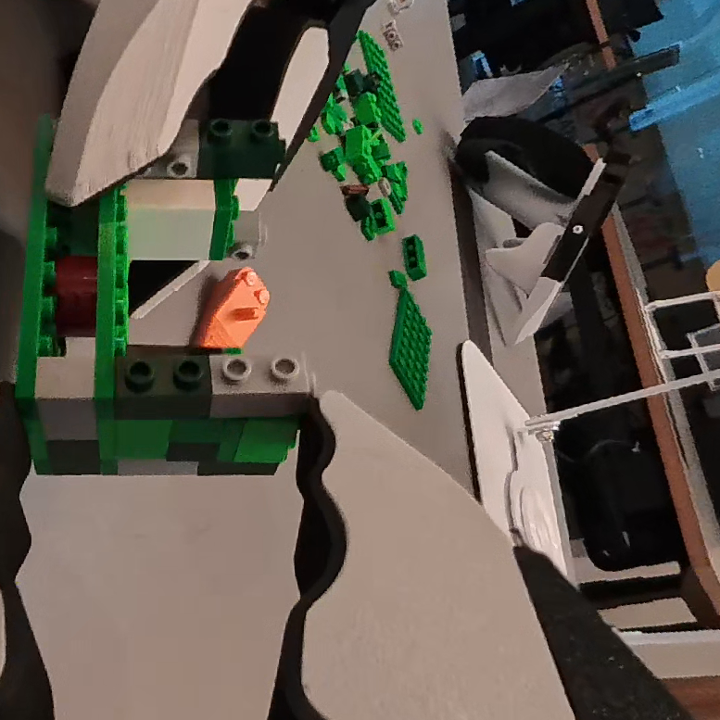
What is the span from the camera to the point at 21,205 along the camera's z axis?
0.172 metres

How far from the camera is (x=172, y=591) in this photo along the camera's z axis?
17.8cm

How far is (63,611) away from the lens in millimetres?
142

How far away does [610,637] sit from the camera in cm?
8.6
